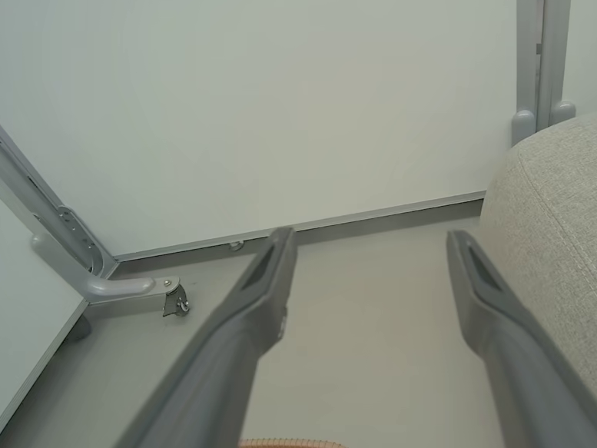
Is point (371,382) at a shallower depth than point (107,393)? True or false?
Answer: True
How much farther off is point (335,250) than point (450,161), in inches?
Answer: 7 inches
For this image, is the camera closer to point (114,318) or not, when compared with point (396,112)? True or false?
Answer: False
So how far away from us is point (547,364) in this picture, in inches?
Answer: 2 inches
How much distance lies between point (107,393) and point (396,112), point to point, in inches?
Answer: 32 inches
